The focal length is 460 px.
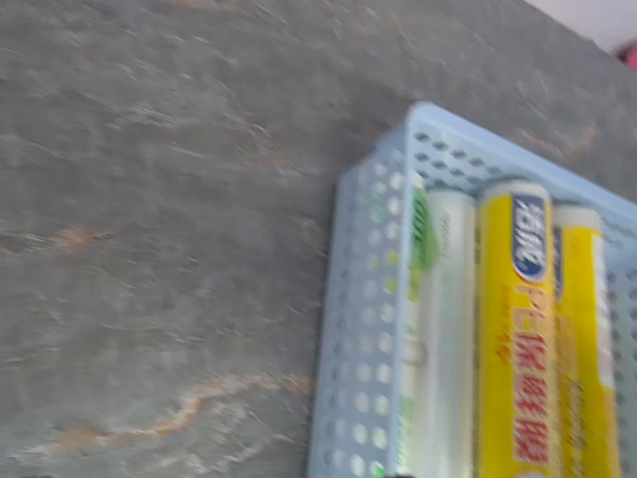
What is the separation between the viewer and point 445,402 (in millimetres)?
295

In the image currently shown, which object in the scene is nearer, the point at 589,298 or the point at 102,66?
the point at 102,66

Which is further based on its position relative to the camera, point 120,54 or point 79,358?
point 120,54

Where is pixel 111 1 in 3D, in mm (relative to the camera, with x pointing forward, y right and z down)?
(280, -136, -147)

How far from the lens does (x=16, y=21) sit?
24.2cm

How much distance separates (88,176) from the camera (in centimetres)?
24.8

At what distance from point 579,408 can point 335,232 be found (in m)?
0.170

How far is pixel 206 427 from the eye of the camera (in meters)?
0.257

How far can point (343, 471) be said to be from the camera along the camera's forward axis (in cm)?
25.5

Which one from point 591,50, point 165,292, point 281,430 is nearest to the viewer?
point 165,292

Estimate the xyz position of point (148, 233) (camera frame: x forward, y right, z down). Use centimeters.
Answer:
(26.1, -10.3, -0.3)

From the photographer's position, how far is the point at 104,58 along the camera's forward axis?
0.269 metres

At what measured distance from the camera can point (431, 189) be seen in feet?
1.152

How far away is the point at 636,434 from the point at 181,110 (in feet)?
1.256

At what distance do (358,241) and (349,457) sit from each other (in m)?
0.118

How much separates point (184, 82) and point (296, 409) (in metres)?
0.213

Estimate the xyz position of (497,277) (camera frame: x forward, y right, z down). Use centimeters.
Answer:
(31.8, 10.4, 2.2)

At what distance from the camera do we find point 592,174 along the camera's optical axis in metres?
0.535

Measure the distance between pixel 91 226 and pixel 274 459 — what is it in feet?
0.556

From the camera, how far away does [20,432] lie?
0.662 ft

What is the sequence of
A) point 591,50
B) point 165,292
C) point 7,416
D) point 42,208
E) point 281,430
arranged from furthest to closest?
1. point 591,50
2. point 281,430
3. point 165,292
4. point 42,208
5. point 7,416

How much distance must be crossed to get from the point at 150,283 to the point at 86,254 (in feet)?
0.133

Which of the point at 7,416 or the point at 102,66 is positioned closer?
the point at 7,416
